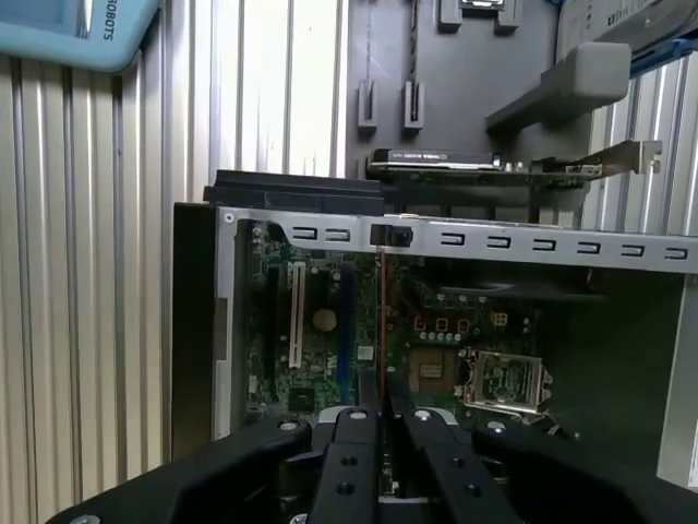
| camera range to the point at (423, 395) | 37.4 centimetres. |
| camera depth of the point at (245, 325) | 35.9 centimetres. |
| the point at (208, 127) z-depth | 35.6 centimetres. |
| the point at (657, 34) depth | 24.3 centimetres. |
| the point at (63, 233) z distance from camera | 36.1 centimetres. |
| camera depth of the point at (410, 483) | 10.8 centimetres. |
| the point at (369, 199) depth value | 21.5 centimetres. |
